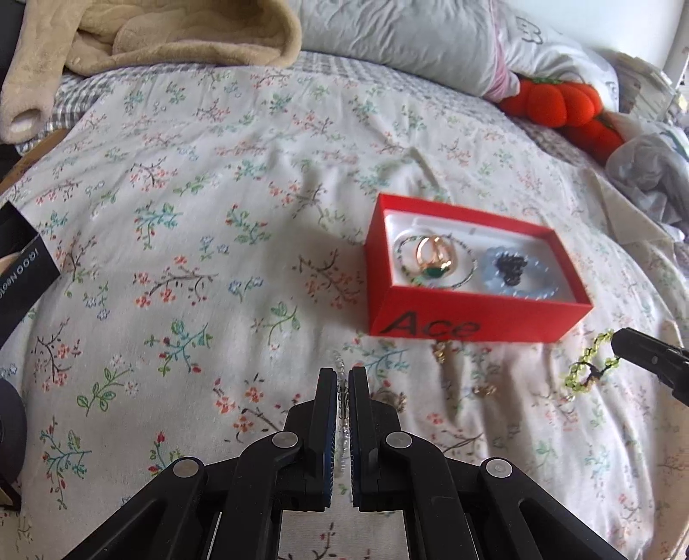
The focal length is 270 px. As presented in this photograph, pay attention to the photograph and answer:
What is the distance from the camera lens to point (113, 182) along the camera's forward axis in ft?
0.819

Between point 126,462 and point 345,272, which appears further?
point 345,272

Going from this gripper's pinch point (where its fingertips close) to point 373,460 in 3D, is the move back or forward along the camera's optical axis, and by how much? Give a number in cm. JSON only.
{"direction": "back", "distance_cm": 6.1}

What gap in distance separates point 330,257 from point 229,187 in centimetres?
12.5

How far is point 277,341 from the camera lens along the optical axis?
0.660ft

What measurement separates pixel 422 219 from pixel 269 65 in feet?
1.272

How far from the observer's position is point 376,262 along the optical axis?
22.3 centimetres

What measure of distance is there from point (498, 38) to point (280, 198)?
0.830 m

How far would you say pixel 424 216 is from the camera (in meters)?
0.250

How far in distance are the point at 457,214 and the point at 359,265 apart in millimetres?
93

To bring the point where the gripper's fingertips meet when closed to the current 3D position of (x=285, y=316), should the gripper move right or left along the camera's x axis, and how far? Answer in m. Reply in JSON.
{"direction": "left", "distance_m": 0.041}

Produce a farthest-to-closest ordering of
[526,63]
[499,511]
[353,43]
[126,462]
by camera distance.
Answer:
1. [526,63]
2. [353,43]
3. [126,462]
4. [499,511]

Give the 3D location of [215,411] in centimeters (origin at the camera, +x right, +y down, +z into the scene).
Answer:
(-7.4, 6.9, 16.2)

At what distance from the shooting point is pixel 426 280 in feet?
0.703

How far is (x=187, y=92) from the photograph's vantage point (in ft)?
1.291

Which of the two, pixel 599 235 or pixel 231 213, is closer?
pixel 231 213

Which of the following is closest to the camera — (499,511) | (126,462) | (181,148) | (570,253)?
(499,511)

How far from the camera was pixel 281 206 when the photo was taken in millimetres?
280

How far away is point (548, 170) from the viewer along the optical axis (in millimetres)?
484

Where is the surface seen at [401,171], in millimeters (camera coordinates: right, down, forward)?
(68, -144, 362)

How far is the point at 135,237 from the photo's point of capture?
219 mm

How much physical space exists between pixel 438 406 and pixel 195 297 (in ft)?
0.600

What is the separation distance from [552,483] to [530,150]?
1.856 feet

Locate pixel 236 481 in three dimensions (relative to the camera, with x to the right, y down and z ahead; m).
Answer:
(-0.024, 0.042, 0.058)

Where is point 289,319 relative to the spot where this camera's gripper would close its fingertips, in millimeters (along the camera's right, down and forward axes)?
(-38, -15, 82)

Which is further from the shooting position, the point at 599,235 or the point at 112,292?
the point at 599,235

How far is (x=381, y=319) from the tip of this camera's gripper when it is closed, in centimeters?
8.4
